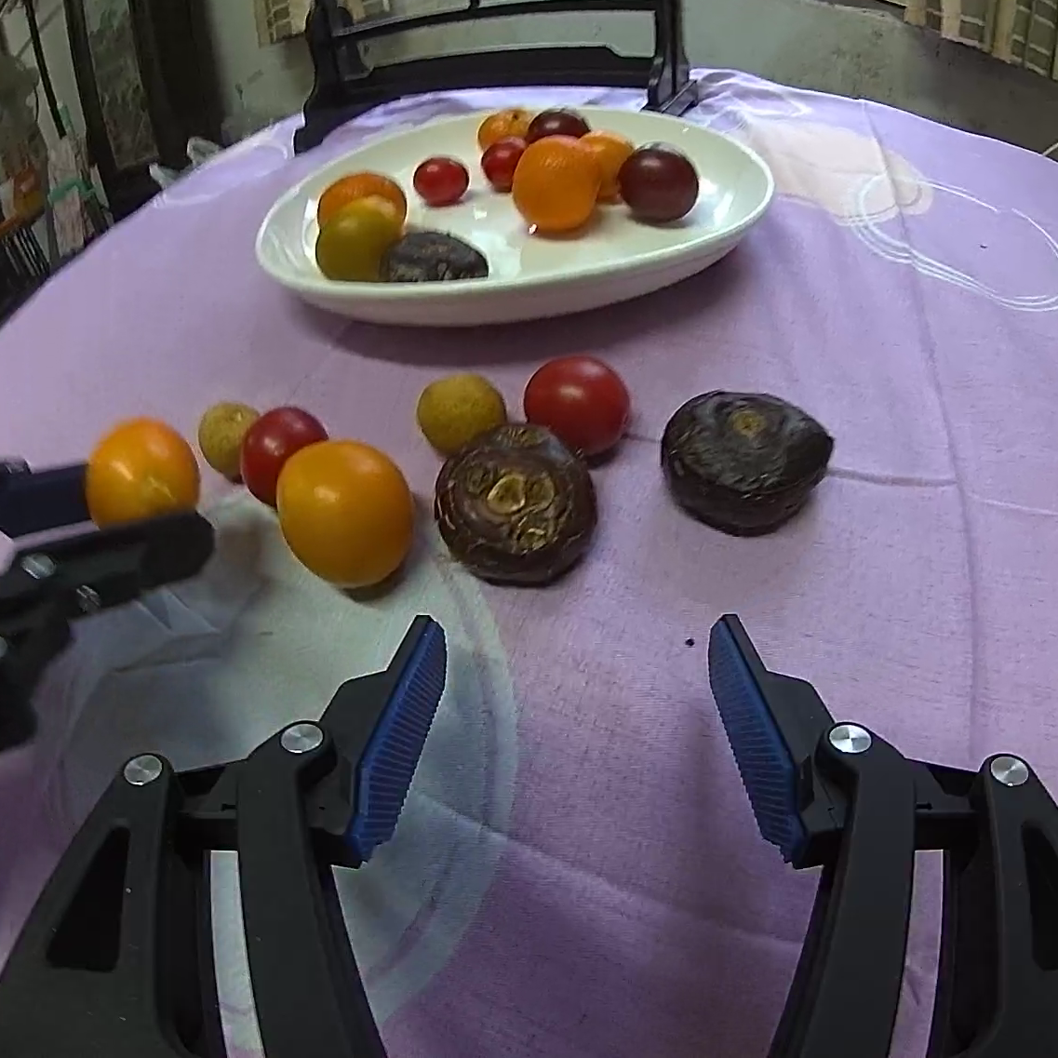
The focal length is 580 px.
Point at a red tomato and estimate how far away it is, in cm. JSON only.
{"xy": [573, 396], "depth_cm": 15.9}
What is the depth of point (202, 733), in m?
0.119
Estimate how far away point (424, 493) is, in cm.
16.6
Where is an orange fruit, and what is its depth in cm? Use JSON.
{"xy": [557, 178], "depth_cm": 22.3}
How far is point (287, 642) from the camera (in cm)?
13.7
